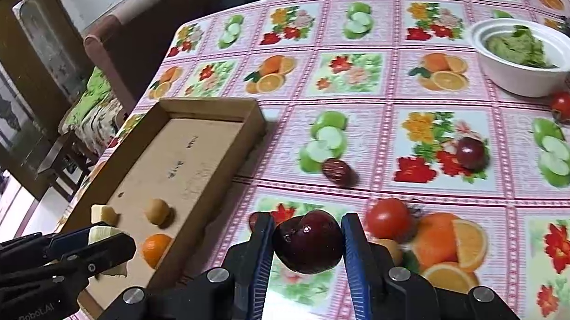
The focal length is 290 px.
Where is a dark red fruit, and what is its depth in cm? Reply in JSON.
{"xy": [310, 244], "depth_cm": 10.4}
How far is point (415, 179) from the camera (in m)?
0.24
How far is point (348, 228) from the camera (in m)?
0.10
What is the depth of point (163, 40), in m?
1.36
